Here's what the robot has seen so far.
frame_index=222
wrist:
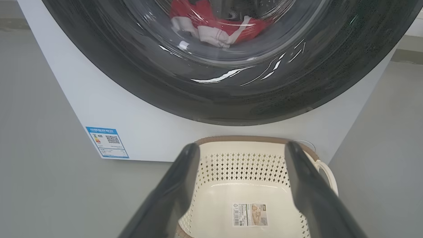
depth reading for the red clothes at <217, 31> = 396 mm
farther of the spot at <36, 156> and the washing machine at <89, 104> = the spot at <36, 156>
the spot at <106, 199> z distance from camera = 544 mm
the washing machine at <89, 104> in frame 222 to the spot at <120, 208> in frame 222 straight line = 241 mm
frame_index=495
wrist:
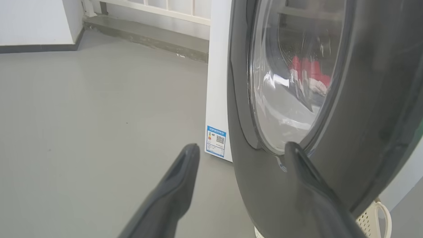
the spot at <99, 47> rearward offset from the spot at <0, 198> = 857 mm
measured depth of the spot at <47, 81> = 1153 mm
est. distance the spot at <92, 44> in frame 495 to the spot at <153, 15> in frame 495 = 471 mm
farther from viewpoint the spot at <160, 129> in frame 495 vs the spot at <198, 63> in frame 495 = the spot at <198, 63> in frame 495
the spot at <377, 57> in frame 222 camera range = 272 mm
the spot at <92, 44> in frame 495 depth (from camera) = 1518 mm
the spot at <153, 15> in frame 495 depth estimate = 1377 mm
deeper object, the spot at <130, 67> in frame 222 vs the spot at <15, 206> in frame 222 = the spot at <15, 206> in frame 222
